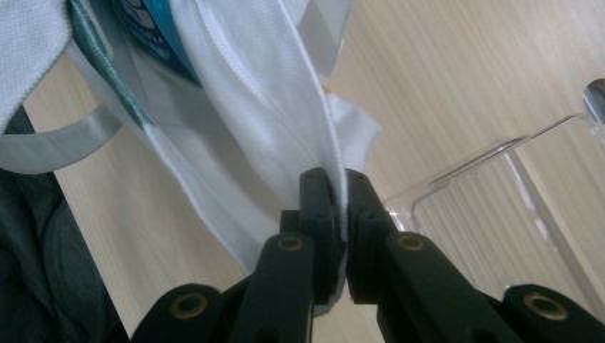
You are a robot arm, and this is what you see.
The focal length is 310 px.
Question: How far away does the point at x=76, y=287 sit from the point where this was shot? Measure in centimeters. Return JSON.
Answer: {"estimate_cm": 33.0}

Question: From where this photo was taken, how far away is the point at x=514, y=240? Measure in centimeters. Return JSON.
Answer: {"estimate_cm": 29.4}

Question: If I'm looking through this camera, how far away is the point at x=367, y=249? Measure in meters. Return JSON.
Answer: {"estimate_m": 0.077}

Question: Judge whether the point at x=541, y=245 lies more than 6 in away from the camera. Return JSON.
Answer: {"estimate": true}

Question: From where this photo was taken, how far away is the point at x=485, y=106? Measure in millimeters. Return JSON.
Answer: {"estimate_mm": 307}

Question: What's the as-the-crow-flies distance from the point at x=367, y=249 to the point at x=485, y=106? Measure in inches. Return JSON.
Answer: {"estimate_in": 11.7}

